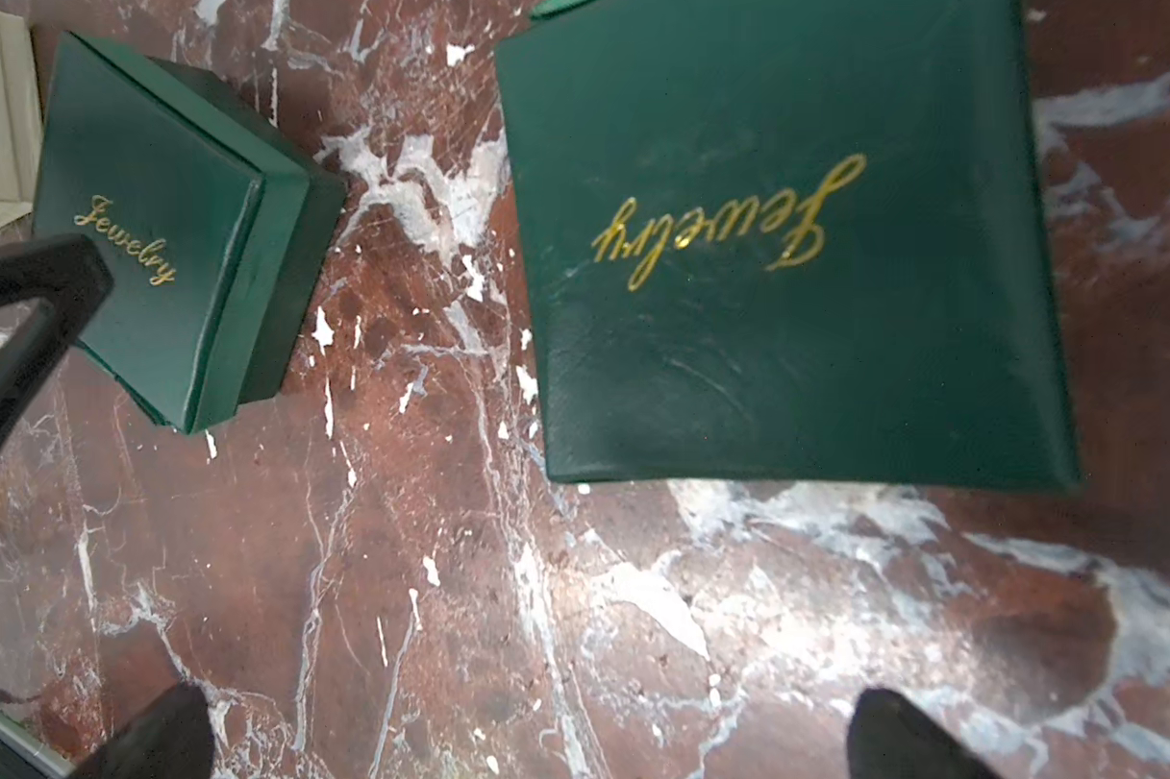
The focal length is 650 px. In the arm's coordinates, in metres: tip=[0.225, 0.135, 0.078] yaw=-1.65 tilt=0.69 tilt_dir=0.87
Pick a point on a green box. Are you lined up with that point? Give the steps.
Green box: pixel (210, 210)
Where the gripper would land if it went straight down: (695, 550)
Offset right in the picture: about -0.128 m
Offset up in the picture: about 0.077 m
Picture right, in the arm's axes = (cos(yaw), sin(yaw)) = (cos(-1.65), sin(-1.65)) = (-0.079, -0.997)
Picture up, in the arm's axes = (-sin(yaw), cos(yaw)) = (0.997, -0.079)
Move = offset right * picture right + offset up * picture up = -0.128 * (-0.079, -0.997) + 0.077 * (0.997, -0.079) = (0.087, 0.122) m
New position = tip + move = (0.225, 0.135) + (0.087, 0.122) = (0.312, 0.257) m
Length of the move = sqrt(0.087^2 + 0.122^2) = 0.150 m
Lined up (within 0.02 m)? 0.150 >= 0.02, so no
